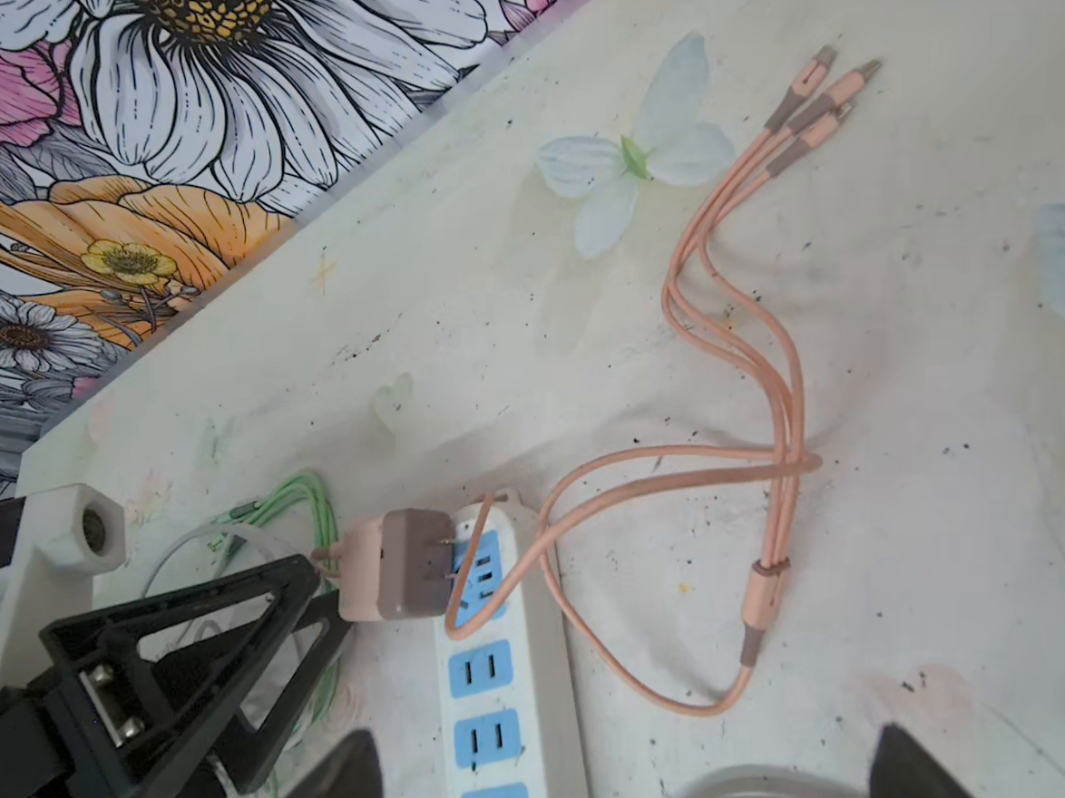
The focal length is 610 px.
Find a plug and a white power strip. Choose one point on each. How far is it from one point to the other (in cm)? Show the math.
Plug: pixel (388, 565), depth ~ 24.7 cm
White power strip: pixel (502, 744), depth ~ 23.3 cm
Gap in the image plane ~ 7.8 cm
Depth gap = 24.7 - 23.3 = 1.4 cm
Distance = sqrt(gap in the image plane**2 + depth gap**2) = sqrt(7.8**2 + 1.4**2) = 7.9 cm
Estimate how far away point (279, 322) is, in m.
0.448
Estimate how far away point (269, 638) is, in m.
0.228
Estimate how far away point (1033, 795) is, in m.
0.173
